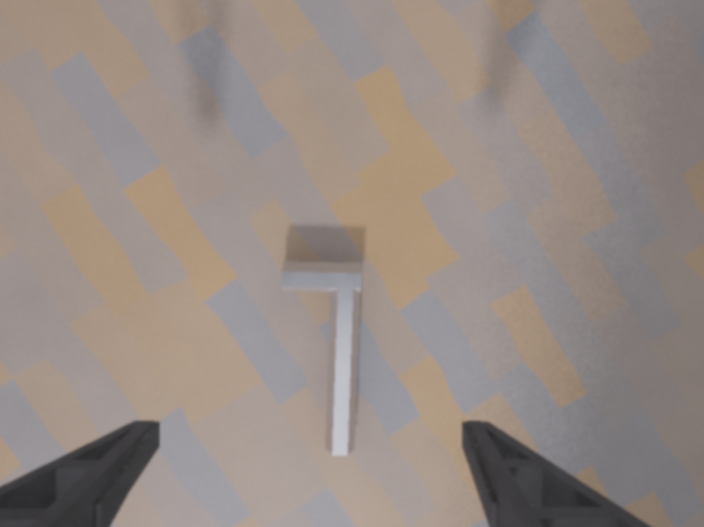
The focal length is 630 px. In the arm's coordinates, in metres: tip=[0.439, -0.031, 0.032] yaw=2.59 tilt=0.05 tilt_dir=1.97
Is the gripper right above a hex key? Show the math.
Hex key: pixel (340, 341)
Going straight down, the gripper lands at: (317, 361)
Error right in the image ≈ 0.006 m
Error up in the image ≈ 0.009 m
Image right, in the arm's axes = (cos(yaw), sin(yaw)) = (cos(2.59), sin(2.59)) = (-0.852, 0.524)
Image up, in the arm's axes = (-sin(yaw), cos(yaw)) = (-0.524, -0.852)
Move = error right × image right + error up × image up = 0.006 × (-0.852, 0.524) + 0.009 × (-0.524, -0.852) = (-0.010, -0.005) m
Target = tip + move = (0.439, -0.031) + (-0.010, -0.005) = (0.429, -0.036) m
Length of the move = √((-0.010)² + (-0.005)²) = 0.011 m
Lined up (within 0.02 m)? 0.011 < 0.02, so yes
